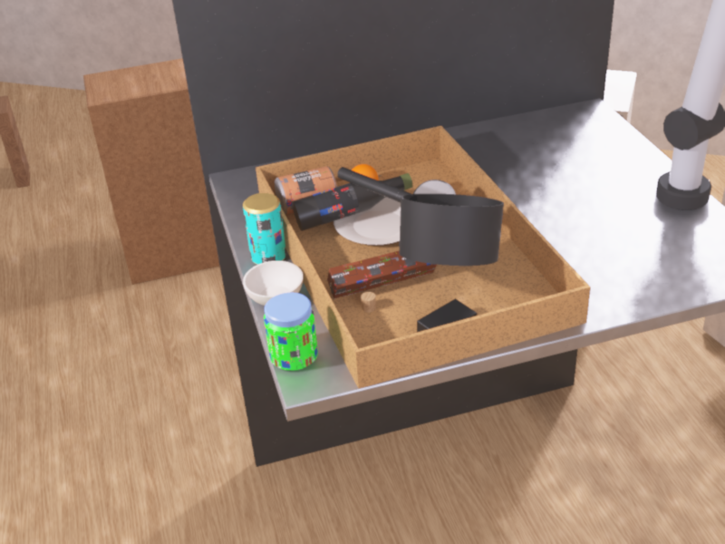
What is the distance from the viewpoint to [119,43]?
4.315 meters

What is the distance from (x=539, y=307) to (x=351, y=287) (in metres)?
0.326

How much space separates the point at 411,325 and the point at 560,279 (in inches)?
10.45

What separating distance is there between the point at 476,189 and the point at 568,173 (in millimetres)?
216

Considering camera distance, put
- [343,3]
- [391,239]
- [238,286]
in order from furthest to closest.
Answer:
[238,286]
[343,3]
[391,239]

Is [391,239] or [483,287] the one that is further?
[391,239]

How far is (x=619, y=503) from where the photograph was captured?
240.3cm

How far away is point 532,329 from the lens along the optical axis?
1.532 m

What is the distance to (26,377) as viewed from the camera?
114.56 inches

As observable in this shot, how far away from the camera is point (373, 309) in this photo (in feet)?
5.307

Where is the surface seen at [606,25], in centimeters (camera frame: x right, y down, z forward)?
(53.9, -54.3, 210.0)

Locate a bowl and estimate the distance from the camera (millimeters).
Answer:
(272, 280), 1691 millimeters

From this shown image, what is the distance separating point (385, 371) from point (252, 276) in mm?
338

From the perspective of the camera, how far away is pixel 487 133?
2.099 metres

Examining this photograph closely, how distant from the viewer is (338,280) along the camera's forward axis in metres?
1.617

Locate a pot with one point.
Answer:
(441, 224)

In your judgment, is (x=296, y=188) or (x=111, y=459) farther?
(x=111, y=459)

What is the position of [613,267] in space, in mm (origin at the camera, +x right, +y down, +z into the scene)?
(446, -9, 1685)

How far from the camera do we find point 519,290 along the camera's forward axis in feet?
5.386
